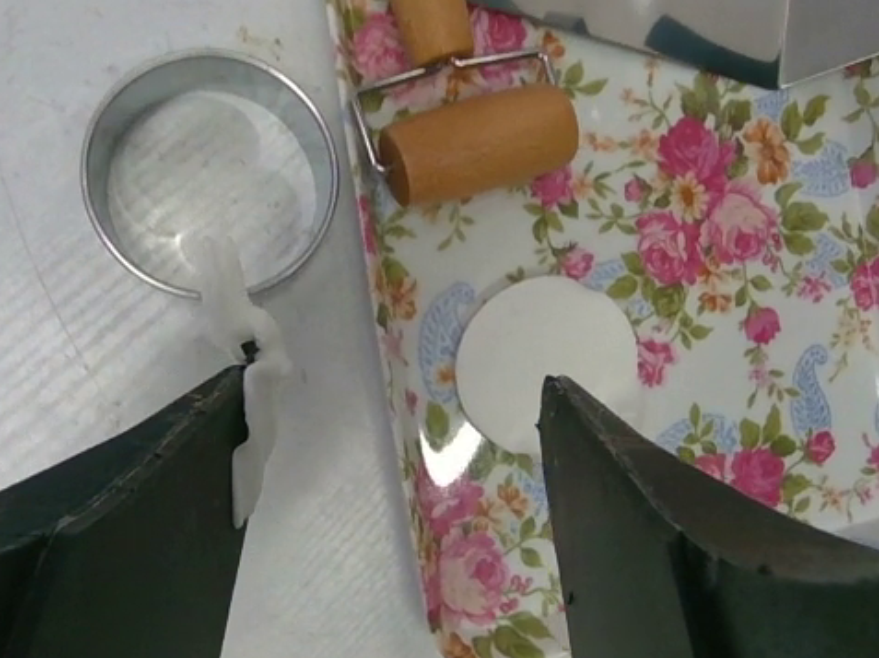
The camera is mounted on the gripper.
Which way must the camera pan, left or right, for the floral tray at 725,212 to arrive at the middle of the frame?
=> right
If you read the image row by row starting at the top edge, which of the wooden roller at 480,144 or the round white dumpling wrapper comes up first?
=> the wooden roller
